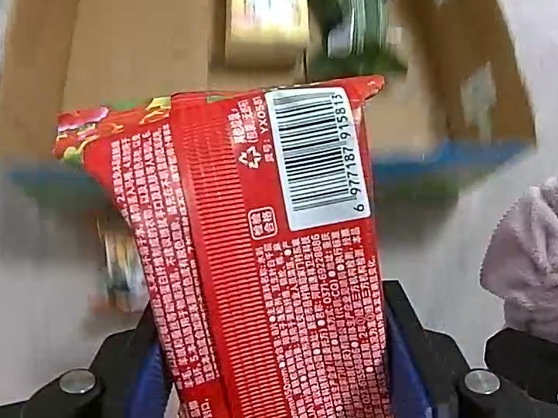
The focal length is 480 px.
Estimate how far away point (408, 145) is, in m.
0.39
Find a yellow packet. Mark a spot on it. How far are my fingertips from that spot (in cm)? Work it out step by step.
Where the fingertips would meet: pixel (275, 288), depth ≈ 13.1 cm
Yellow packet: pixel (268, 3), depth ≈ 36.0 cm
Ahead = object depth − fingertip depth = 36.0 − 13.1 = 22.9 cm
Right of the fingertips ≈ -0.6 cm
Down from the fingertips ≈ -16.2 cm
Total distance = √(ahead² + right² + down²) = √(22.9² + (-0.6)² + (-16.2)²) = 28.1 cm
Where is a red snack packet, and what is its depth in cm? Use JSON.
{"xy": [264, 273], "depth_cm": 9.2}
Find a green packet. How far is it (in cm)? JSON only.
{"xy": [354, 11], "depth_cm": 36.1}
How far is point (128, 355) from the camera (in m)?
0.09
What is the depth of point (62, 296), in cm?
30.8
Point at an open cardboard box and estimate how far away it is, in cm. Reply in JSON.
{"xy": [40, 26], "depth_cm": 31.5}
